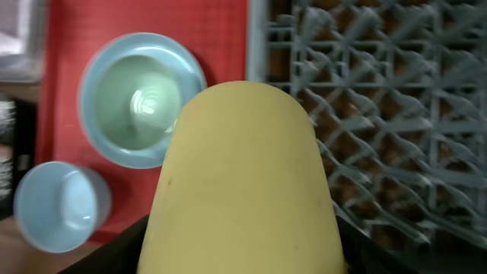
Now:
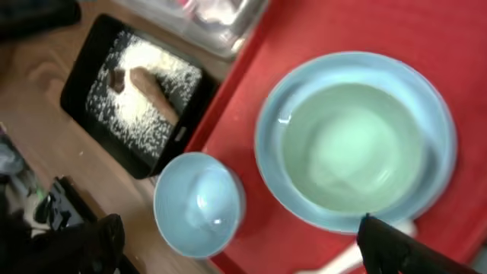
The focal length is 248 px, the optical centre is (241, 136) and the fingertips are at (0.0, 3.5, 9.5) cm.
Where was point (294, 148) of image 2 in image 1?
[115, 123]
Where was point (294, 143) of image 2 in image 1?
[113, 118]
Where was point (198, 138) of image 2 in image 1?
[43, 156]
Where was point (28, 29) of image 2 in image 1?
out of view
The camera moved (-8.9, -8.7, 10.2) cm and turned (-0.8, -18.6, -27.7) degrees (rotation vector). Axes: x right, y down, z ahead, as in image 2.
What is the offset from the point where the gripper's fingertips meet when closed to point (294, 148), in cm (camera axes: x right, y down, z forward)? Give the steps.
Same point in image 1: (115, 123)
Lens distortion: small
With the camera's turn undone = (115, 123) rotated by (0.8, 18.6, 27.7) degrees = (221, 87)
Shift in x = 221 - 294 = -73 px
Pixels from centre = 221 - 241 = -20 px
Depth = (focal length * move right - pixels from centre * move ahead) / shift = (248 * (-8.9) - (-20) * 10.2) / (-73) = (-2207.2 - (-204)) / (-73) = -2003.2 / (-73) = 27.4 cm
Right of the camera = (x - centre x) * depth / focal length = (294 - 241) * 27.4 / 248 = 5.9 cm
Down from the camera = (y - centre y) * depth / focal length = (148 - 136) * 27.4 / 248 = 1.3 cm
Offset = (right, down, depth) - fingertips = (5.9, 1.3, 27.4) - (0.0, 3.5, 9.5) = (5.9, -2.2, 17.9) cm
Is that point where the fingertips would close? no
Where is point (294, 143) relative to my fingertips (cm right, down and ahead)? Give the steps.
Same point in image 1: (113, 118)
Lens distortion: small
With the camera's turn undone = (113, 118) rotated by (0.8, 18.6, 27.7) degrees = (221, 82)
Shift in x = 221 - 294 = -73 px
Pixels from centre = 221 - 241 = -20 px
Depth = (focal length * move right - pixels from centre * move ahead) / shift = (248 * (-8.9) - (-20) * 10.2) / (-73) = (-2207.2 - (-204)) / (-73) = -2003.2 / (-73) = 27.4 cm
Right of the camera = (x - centre x) * depth / focal length = (294 - 241) * 27.4 / 248 = 5.9 cm
Down from the camera = (y - centre y) * depth / focal length = (143 - 136) * 27.4 / 248 = 0.8 cm
Offset = (right, down, depth) - fingertips = (5.9, 0.8, 27.4) - (0.0, 3.5, 9.5) = (5.9, -2.7, 17.9) cm
Is that point where the fingertips would close? no
